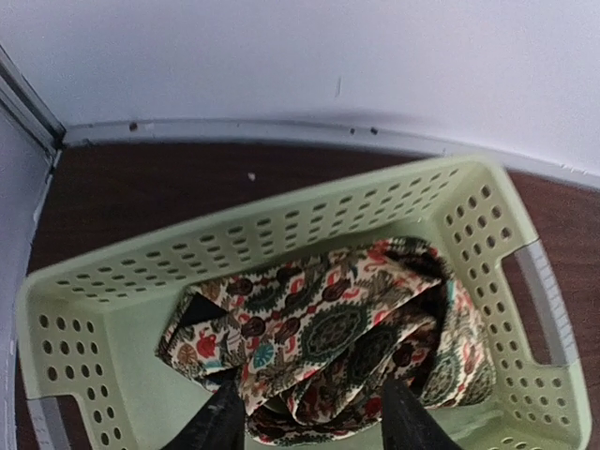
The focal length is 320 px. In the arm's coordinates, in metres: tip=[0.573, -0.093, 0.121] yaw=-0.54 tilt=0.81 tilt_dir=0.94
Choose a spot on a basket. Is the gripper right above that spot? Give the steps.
Basket: at (95, 311)
Spot straight below the gripper: (304, 381)
Gap right in the picture: about -0.145 m
Gap up in the picture: about 0.031 m
Picture right, in the arm's axes = (cos(yaw), sin(yaw)) = (cos(-0.54), sin(-0.54)) = (0.858, -0.514)
Picture up, in the arm's axes = (-sin(yaw), cos(yaw)) = (0.514, 0.858)
Move = gap right * picture right + gap up * picture up = -0.145 * (0.858, -0.514) + 0.031 * (0.514, 0.858) = (-0.108, 0.101) m
Goal = tip + move = (0.573, -0.093) + (-0.108, 0.101) = (0.465, 0.008) m
Distance to move = sqrt((-0.108)^2 + 0.101^2) = 0.148 m
Lined up (within 0.02 m)? 0.148 >= 0.02, so no
